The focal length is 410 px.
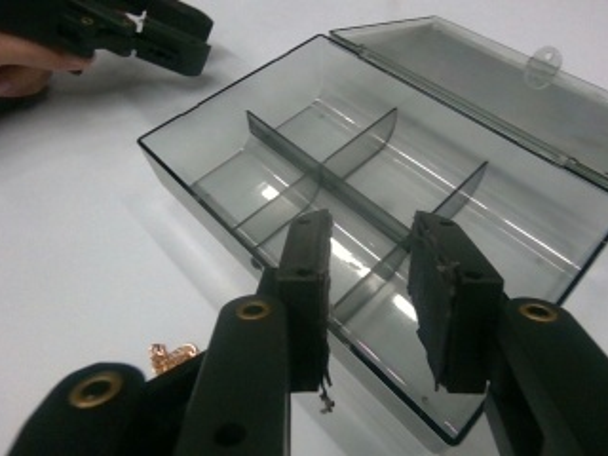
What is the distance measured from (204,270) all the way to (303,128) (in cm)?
10.9

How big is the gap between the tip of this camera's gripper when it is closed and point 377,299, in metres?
0.08

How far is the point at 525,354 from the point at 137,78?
0.32 meters

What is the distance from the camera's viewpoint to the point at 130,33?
0.767 ft

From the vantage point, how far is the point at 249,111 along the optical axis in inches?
9.26

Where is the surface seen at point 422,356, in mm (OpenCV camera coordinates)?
(51, 55, 174)

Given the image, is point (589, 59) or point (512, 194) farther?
point (589, 59)

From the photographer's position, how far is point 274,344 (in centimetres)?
6.2

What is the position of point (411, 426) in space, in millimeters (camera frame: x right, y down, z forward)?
(39, 72, 148)

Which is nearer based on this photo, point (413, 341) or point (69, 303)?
point (413, 341)

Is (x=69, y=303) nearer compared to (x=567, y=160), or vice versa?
(x=567, y=160)

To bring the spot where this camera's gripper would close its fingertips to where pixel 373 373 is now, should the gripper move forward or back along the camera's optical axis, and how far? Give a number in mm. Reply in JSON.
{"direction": "forward", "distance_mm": 18}

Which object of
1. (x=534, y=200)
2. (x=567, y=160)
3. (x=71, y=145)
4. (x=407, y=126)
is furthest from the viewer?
(x=71, y=145)

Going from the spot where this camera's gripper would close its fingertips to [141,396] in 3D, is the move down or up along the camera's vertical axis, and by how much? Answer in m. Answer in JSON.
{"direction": "down", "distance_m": 0.016}

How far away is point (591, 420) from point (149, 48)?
273 mm

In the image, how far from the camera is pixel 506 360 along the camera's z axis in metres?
0.07

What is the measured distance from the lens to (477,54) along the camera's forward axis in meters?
0.29

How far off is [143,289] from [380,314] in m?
0.12

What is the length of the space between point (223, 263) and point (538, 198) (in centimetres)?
15.8

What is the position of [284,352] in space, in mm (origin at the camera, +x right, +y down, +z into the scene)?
(-3, 18, 60)

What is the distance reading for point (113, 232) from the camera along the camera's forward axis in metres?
0.23

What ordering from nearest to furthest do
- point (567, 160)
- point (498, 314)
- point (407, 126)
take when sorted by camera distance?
point (498, 314)
point (567, 160)
point (407, 126)

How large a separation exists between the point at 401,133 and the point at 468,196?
5.6 cm

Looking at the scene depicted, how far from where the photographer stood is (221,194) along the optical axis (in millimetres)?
234

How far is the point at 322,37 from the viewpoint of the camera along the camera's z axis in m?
0.24

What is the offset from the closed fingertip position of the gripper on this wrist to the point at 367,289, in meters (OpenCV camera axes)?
(0.012, 0.021, 0.071)

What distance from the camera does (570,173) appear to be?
0.17 m
